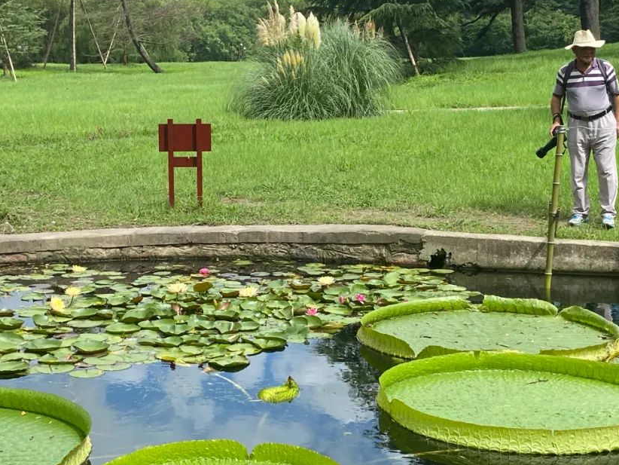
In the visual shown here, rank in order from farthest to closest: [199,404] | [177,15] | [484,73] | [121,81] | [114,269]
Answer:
[177,15]
[121,81]
[484,73]
[114,269]
[199,404]

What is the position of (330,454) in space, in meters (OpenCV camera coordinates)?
(0.08, 0.81, 3.33)

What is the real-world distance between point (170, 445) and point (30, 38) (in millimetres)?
42491

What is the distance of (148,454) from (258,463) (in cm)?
35

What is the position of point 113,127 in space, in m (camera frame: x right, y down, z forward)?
(-3.28, -1.75, 15.21)

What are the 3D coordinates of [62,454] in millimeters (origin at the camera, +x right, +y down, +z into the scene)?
(-831, 744, 3032)

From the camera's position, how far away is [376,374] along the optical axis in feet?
14.0

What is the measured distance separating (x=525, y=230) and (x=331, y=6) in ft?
80.1

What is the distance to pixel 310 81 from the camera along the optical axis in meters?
15.4

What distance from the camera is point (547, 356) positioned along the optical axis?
3.84 m

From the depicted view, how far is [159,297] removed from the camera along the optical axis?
5.39 meters

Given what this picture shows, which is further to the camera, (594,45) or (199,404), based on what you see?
(594,45)

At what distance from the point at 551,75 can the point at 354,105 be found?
8239mm

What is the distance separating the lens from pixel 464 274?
6.34 metres

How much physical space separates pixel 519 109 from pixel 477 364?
12.4 metres

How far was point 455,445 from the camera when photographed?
11.0ft

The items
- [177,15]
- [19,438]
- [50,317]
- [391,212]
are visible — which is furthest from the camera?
[177,15]

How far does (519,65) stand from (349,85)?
1111cm

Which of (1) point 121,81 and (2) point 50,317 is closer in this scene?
(2) point 50,317

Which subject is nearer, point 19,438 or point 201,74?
point 19,438

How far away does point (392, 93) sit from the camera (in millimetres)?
16459

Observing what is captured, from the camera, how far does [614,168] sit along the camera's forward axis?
701cm

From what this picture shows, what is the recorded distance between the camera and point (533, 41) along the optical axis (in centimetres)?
4068
